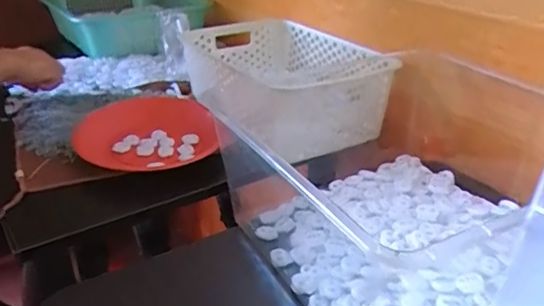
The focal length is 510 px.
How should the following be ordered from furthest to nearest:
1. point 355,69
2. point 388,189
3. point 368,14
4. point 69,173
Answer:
point 368,14 → point 355,69 → point 69,173 → point 388,189

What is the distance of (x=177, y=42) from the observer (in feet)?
3.328

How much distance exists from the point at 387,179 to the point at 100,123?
0.448 metres

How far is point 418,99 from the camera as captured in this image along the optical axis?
2.004ft

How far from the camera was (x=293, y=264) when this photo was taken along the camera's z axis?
18.96 inches

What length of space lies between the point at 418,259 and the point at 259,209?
0.584 feet

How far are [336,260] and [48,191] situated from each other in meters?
0.352

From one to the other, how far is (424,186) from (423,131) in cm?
9.9

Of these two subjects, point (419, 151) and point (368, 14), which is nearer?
point (419, 151)

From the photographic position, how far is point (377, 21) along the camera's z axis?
1.112 metres

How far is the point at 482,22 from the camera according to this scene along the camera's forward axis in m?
0.712

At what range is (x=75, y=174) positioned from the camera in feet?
2.087

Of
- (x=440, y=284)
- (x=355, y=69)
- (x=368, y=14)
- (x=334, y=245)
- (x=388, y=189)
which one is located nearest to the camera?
(x=440, y=284)

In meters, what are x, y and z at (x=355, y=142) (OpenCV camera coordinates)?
(0.116, -0.015, 0.705)

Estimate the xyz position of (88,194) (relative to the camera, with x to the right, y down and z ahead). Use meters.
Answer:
(-0.221, 0.049, 0.612)

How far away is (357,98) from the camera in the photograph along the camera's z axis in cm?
66.3

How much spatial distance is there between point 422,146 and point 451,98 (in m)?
0.079

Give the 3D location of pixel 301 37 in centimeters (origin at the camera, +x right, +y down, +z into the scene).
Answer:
(5.0, -20.0, 87.7)

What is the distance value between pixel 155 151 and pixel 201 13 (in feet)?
2.149

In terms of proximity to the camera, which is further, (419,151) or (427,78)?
(419,151)

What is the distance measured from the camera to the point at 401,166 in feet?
2.046

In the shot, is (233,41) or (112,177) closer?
(112,177)

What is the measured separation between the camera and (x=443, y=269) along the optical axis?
448 mm
